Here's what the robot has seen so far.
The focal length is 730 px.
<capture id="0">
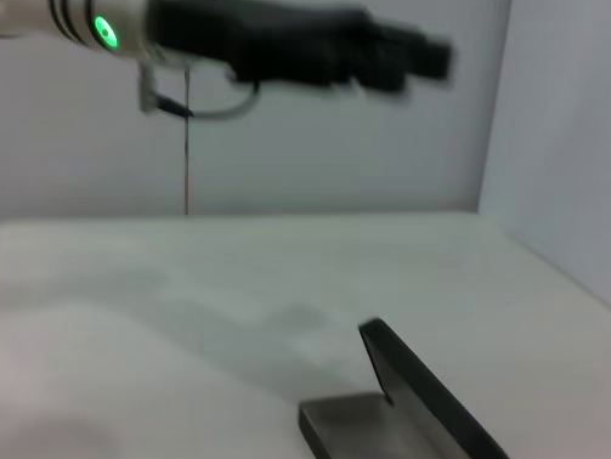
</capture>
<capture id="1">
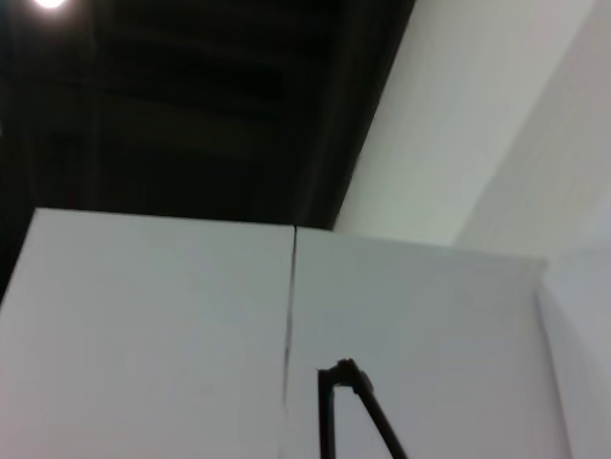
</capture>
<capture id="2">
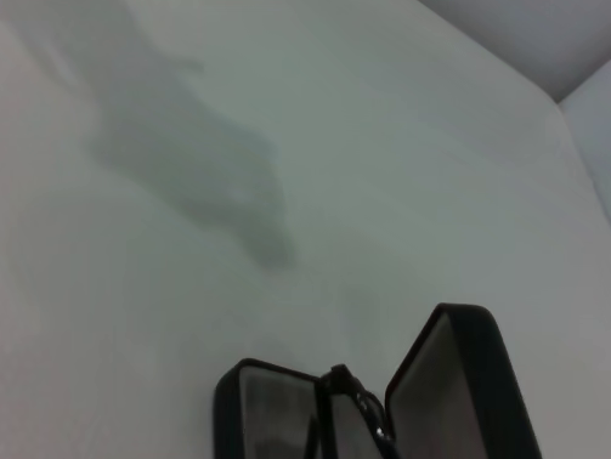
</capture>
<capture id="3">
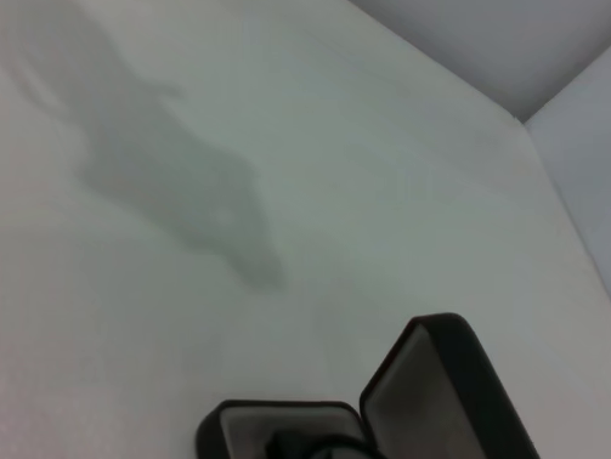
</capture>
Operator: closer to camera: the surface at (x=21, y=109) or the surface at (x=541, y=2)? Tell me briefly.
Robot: The surface at (x=21, y=109) is closest.
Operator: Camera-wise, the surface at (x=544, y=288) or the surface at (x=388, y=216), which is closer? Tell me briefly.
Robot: It looks like the surface at (x=388, y=216) is nearer.
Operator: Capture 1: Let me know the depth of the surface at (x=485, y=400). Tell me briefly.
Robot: 34.4 inches.
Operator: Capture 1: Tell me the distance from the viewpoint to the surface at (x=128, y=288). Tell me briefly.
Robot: About 37.2 inches.
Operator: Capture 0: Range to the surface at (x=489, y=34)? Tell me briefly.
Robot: 34.9 inches from the camera.
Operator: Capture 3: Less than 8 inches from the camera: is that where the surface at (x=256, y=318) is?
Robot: No.
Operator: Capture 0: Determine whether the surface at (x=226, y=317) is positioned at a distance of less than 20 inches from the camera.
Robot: No.
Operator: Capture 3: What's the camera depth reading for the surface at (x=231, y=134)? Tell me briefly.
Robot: 14.8 inches.
